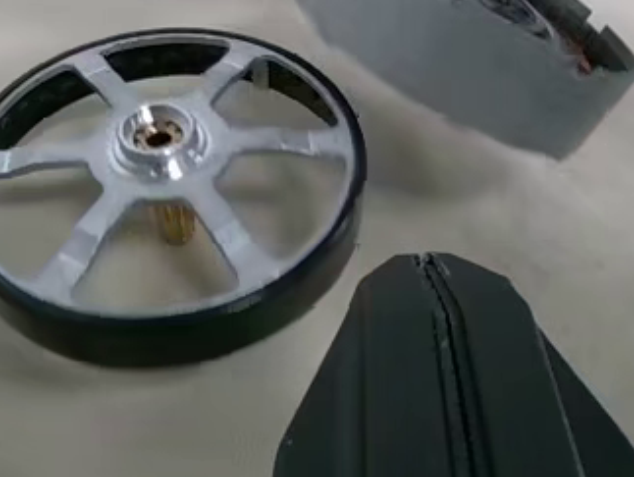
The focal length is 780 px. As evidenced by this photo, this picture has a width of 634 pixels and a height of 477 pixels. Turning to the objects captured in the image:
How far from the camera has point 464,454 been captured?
0.198ft

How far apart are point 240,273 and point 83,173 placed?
0.05 m

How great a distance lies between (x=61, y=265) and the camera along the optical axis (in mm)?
153

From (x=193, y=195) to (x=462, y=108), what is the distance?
0.07 m

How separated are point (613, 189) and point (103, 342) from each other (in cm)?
17.0

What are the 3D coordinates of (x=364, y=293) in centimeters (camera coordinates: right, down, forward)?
(0.5, 0.6, 8.4)

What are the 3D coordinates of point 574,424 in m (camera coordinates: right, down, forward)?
(0.022, 0.016, 0.065)

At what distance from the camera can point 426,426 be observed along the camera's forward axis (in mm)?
63

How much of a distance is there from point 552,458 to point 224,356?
0.350ft

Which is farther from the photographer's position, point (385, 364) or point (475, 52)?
point (475, 52)

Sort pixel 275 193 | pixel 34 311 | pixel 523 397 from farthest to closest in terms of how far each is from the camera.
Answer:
1. pixel 275 193
2. pixel 34 311
3. pixel 523 397

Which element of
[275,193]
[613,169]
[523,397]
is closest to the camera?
[523,397]

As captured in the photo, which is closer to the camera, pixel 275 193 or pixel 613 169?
pixel 275 193

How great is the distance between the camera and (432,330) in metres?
0.07

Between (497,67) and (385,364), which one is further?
(497,67)

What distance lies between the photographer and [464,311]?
7.4cm

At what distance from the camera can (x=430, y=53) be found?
0.574 ft

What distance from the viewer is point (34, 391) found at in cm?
14.7

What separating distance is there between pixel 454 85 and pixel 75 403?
106 mm

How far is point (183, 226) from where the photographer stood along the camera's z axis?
0.17 m

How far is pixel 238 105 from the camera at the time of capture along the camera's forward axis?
20.3 cm

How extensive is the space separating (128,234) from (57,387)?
1.51 inches

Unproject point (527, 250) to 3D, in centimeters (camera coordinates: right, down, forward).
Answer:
(5.8, 0.4, 21.1)
